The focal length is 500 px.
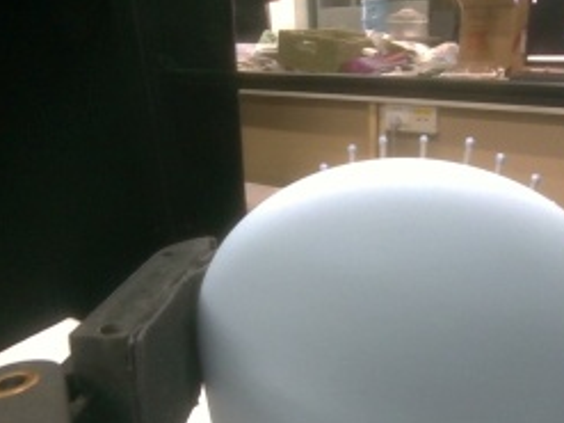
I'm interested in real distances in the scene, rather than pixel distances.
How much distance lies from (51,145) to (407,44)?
46.44 inches

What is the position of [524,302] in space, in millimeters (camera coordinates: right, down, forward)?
(35, 13, 67)

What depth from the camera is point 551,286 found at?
67 millimetres

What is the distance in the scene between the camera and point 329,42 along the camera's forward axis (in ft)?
5.533

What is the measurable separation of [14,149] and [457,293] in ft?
4.288

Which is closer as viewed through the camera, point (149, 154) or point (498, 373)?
point (498, 373)

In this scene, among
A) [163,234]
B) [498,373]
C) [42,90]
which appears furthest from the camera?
[163,234]

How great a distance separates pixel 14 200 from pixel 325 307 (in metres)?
1.305

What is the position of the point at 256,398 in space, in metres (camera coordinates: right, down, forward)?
(-0.004, 0.029, 0.077)

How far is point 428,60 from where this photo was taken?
1645mm

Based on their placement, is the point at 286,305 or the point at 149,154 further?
the point at 149,154

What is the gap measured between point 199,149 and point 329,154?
0.559 m

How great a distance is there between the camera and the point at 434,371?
0.068 meters

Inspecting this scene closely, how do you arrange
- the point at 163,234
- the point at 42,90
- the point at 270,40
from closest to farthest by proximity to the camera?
the point at 42,90 → the point at 163,234 → the point at 270,40

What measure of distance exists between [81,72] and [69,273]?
1.626ft

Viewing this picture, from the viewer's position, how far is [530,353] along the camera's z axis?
6.6 centimetres

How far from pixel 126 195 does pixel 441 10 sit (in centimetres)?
145.9

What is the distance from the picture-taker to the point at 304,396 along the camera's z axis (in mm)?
73

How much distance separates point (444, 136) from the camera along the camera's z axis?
1.489 meters

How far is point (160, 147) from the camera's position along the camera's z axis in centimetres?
134.0

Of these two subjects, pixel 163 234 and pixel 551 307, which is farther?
pixel 163 234

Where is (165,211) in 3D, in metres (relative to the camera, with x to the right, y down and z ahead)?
(-0.304, 0.002, 1.383)

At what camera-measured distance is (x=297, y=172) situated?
6.162 ft
